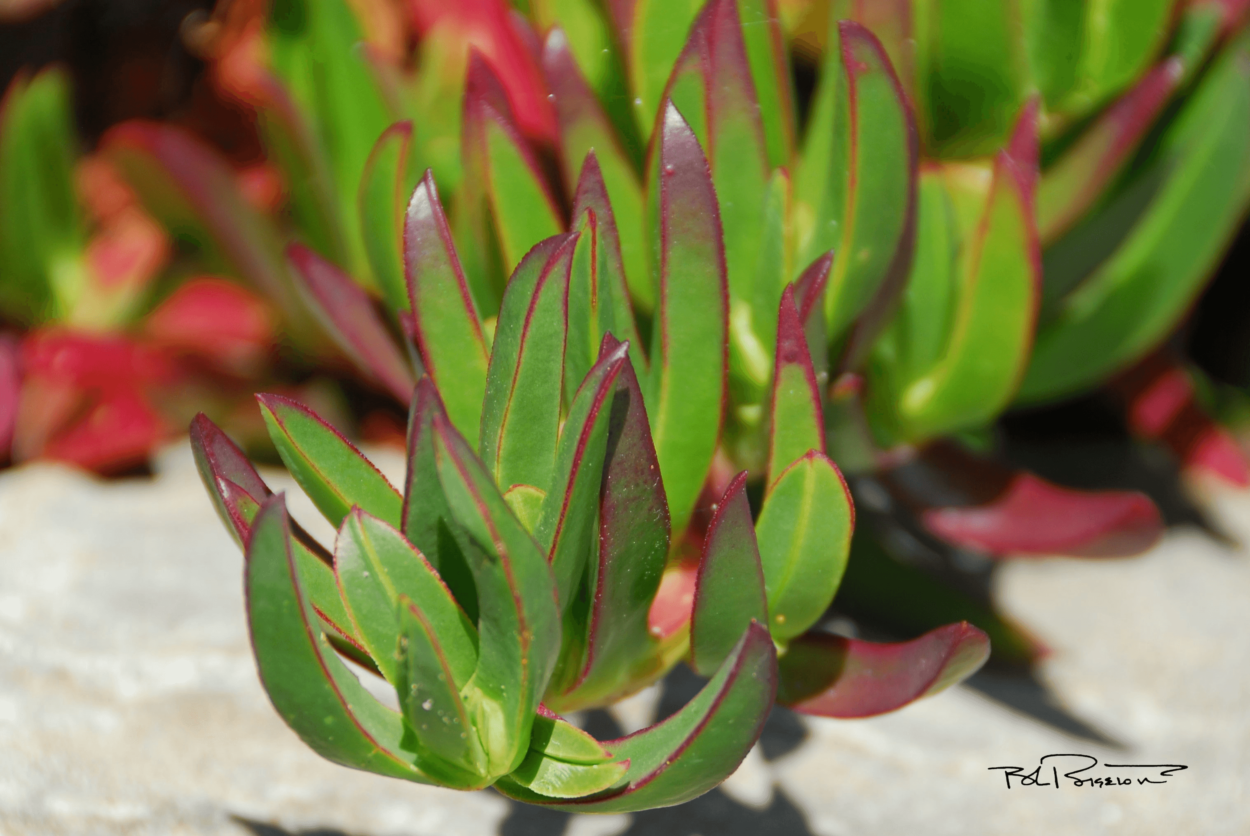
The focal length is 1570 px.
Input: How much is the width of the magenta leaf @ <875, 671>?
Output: 13 millimetres
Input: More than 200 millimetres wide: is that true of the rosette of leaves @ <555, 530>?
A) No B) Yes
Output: A
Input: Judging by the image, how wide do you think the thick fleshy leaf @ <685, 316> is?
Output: 12 millimetres
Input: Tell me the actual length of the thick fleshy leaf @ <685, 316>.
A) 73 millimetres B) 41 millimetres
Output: A
